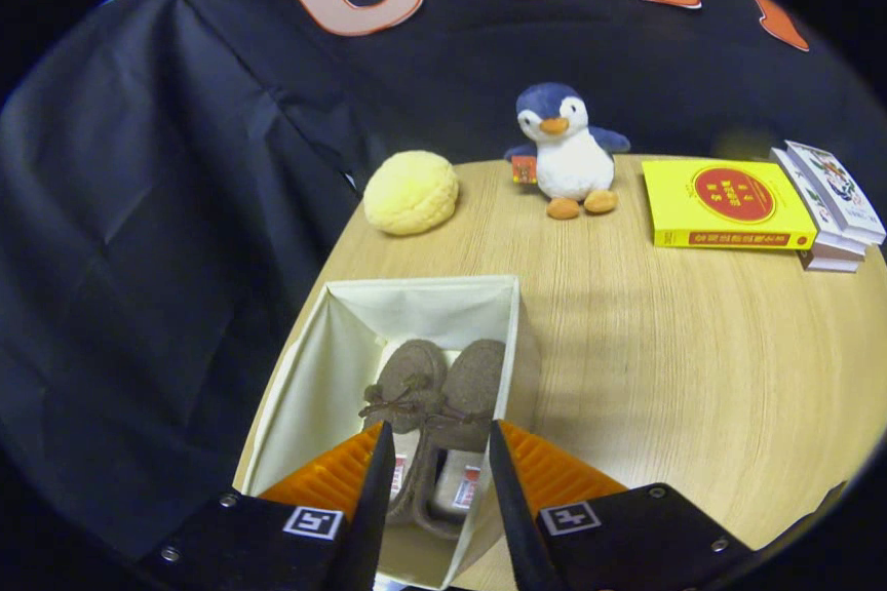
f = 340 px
The plush penguin at (x=564, y=153) and the table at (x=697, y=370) are 15.0 inches apart.
The table sits 11.5 inches from the camera.
As the crow flies, the yellow fluffy ball at (x=411, y=194) to the cream fabric storage box at (x=308, y=370) is 14.1 inches.
